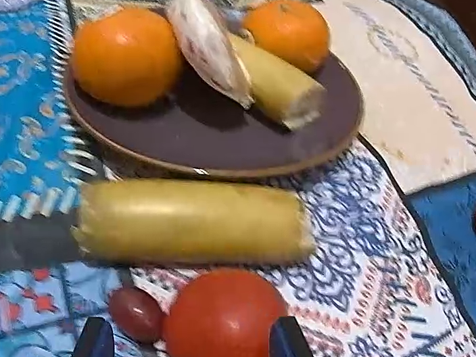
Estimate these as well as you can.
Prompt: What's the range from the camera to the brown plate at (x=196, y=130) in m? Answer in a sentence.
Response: The estimated depth of the brown plate at (x=196, y=130) from the camera is 0.238 m.

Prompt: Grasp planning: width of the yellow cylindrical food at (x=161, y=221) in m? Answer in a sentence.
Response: To fit around the yellow cylindrical food at (x=161, y=221), the fingers should spread 0.037 m.

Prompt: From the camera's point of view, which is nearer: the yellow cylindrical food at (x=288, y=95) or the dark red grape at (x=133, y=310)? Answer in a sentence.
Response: Looking at the yellow cylindrical food at (x=288, y=95) and the dark red grape at (x=133, y=310), the camera sits closer to the dark red grape.

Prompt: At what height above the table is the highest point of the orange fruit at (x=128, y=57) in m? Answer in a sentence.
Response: Measured up from the table, the highest point of the orange fruit at (x=128, y=57) is at 0.057 m.

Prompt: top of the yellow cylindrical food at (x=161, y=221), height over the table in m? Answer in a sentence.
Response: The top of the yellow cylindrical food at (x=161, y=221) is 0.027 m above the table.

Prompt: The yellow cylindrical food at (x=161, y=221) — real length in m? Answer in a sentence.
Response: A ruler laid along the yellow cylindrical food at (x=161, y=221) would read about 0.103 m.

